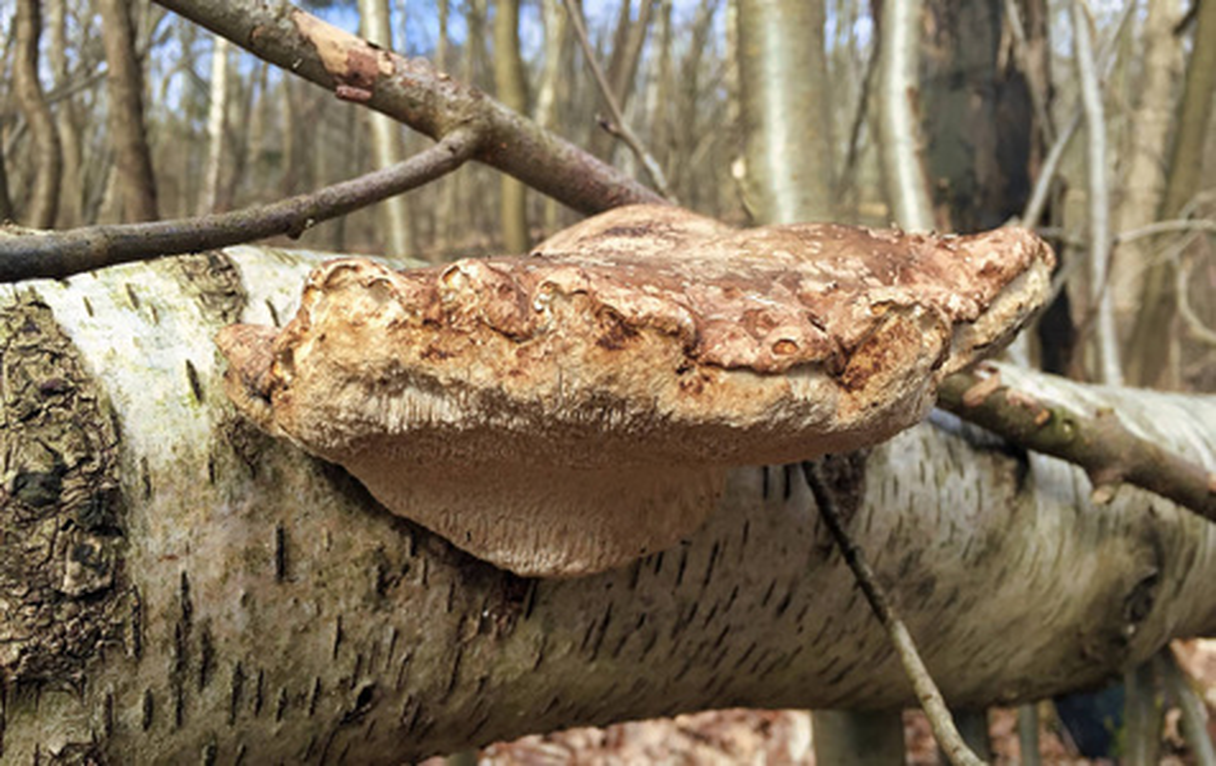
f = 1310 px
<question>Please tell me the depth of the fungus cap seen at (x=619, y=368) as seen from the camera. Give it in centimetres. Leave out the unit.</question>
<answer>28.8</answer>
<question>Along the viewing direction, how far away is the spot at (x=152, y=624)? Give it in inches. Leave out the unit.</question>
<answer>12.5</answer>
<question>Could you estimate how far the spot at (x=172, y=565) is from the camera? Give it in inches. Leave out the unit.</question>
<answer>12.6</answer>
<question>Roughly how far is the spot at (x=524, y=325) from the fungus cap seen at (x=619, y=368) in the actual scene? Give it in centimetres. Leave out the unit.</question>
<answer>2.3</answer>
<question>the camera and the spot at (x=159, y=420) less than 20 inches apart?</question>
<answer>yes</answer>
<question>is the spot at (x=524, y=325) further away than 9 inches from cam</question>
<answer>yes</answer>
